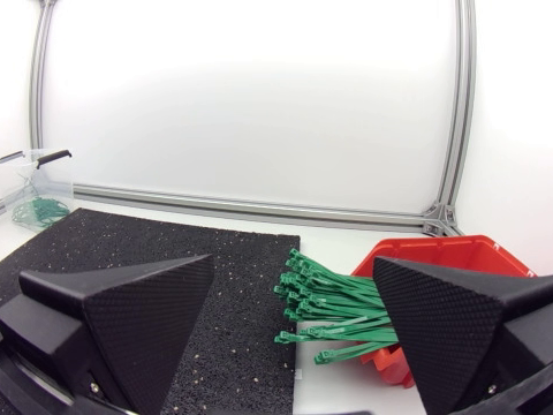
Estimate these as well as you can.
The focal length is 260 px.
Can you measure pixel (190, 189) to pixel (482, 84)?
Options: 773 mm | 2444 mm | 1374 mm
773 mm
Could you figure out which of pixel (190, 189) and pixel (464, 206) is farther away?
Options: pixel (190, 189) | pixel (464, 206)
pixel (190, 189)
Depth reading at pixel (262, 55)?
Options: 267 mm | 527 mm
527 mm
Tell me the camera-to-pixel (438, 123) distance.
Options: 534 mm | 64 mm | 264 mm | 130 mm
534 mm
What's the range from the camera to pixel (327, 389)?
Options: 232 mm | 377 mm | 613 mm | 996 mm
232 mm
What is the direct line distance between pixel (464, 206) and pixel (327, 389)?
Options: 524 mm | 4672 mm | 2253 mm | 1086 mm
524 mm
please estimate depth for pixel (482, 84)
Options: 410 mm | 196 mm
410 mm
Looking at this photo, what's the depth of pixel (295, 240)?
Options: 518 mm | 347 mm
518 mm
